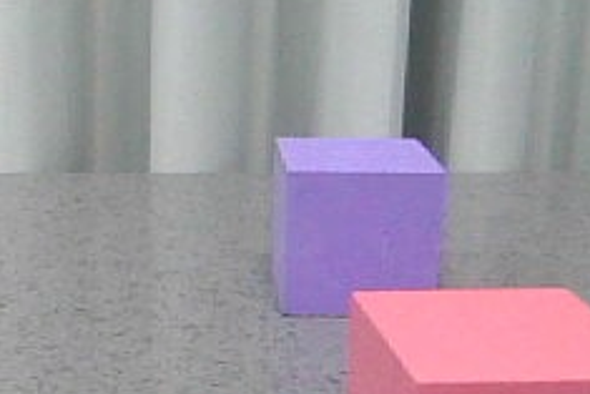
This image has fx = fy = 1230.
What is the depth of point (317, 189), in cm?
47.6
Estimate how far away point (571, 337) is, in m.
0.308
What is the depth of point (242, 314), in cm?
49.3
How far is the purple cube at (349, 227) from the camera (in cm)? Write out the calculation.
Actual size ≈ 6.5 cm
Opposite edges: (274, 227), (443, 227)
Size in pixels = 443 - 274 = 169 px
Distance from the camera = focal length × actual size / size in pixels = 1230 × 6.5 / 169 = 47.3 cm
